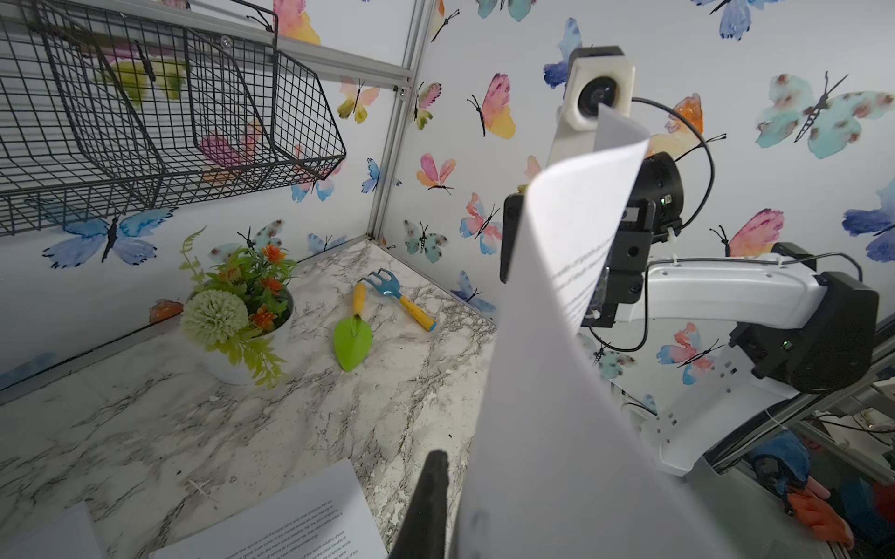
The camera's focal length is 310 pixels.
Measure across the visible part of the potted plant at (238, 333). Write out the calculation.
Real span ≈ 19.3 cm
Opposite edges: (238, 244), (238, 384)
Span in pixels = 384 - 244 = 140 px
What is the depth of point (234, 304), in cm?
37.9
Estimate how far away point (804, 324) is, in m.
0.297
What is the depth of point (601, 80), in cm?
17.1
